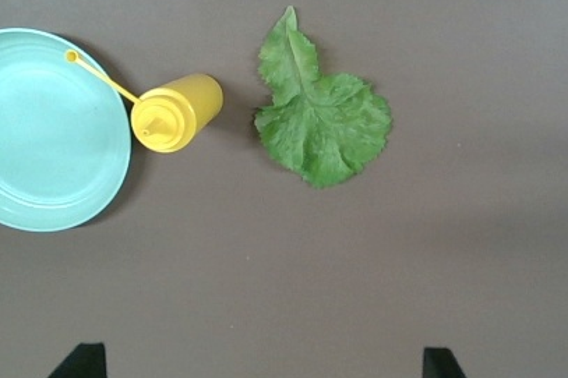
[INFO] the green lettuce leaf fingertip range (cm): 36.8
